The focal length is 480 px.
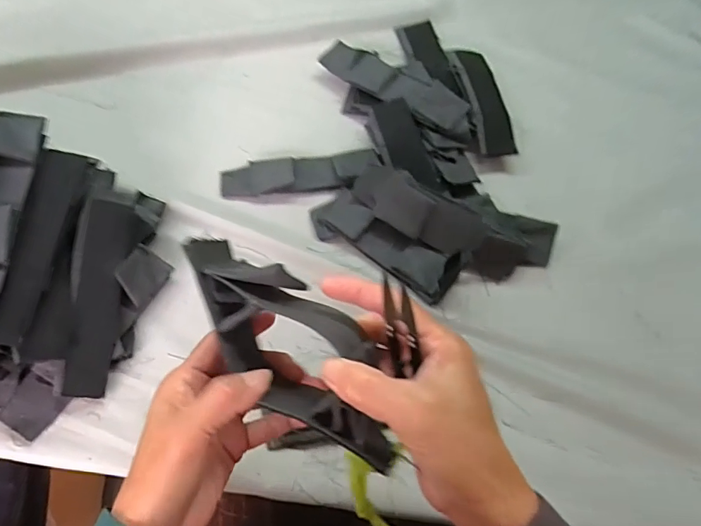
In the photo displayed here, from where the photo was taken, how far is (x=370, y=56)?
60.1cm

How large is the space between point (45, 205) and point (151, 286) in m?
0.121

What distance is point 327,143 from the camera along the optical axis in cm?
59.4

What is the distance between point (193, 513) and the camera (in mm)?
272

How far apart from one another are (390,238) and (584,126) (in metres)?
0.312

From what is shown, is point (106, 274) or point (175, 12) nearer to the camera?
point (106, 274)

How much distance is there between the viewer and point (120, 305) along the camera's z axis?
1.474 feet

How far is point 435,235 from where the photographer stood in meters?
0.495

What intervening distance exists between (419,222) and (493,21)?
38.2cm

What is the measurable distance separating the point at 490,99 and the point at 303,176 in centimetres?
25.0

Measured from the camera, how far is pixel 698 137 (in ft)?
2.017

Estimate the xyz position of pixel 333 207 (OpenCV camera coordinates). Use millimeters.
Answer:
(-20, -61, 526)

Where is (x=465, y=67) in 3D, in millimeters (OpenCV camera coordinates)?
(144, -249, 628)

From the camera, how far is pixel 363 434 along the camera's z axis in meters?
0.262

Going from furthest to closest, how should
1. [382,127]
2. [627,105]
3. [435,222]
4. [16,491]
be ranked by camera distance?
[16,491]
[627,105]
[382,127]
[435,222]

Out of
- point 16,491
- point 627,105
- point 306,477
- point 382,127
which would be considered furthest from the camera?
point 16,491

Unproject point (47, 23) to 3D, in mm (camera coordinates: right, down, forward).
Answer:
(-486, -384, 733)

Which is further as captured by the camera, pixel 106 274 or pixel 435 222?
pixel 435 222

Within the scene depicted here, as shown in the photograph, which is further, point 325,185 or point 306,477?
point 325,185

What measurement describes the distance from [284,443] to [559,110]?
0.526 meters

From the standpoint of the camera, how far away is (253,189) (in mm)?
540

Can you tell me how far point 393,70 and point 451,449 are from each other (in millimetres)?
479

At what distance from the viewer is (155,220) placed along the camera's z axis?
0.497 m
